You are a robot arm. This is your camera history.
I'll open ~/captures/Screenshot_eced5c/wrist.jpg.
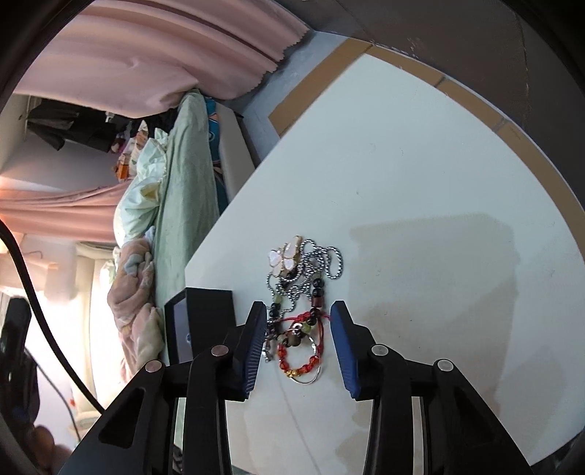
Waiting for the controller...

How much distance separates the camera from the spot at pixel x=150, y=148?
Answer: 34 inches
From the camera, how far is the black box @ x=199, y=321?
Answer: 8 inches
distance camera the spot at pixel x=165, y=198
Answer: 26 inches
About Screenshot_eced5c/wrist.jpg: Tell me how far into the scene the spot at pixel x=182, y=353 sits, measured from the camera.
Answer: 10 inches
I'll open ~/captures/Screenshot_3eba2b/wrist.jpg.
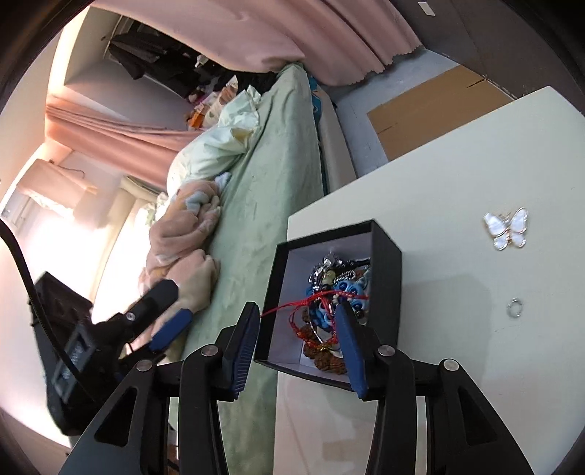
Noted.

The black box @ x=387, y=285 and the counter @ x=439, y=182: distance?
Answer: 5 inches
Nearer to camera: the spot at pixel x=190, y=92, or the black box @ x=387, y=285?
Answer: The black box @ x=387, y=285
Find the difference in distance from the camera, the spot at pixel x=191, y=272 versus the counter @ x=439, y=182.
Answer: 9 inches
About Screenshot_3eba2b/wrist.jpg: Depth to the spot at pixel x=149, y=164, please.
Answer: 66 inches
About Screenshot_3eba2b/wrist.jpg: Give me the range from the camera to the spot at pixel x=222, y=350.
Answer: 3 inches
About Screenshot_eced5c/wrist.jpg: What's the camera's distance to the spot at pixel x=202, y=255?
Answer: 13 inches
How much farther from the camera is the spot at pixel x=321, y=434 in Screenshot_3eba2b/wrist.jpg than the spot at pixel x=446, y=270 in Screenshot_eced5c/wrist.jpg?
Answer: 2 inches
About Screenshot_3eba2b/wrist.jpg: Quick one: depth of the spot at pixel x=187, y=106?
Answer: 73 inches
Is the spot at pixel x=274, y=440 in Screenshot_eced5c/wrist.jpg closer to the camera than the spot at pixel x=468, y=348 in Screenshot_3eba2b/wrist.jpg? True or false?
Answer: False
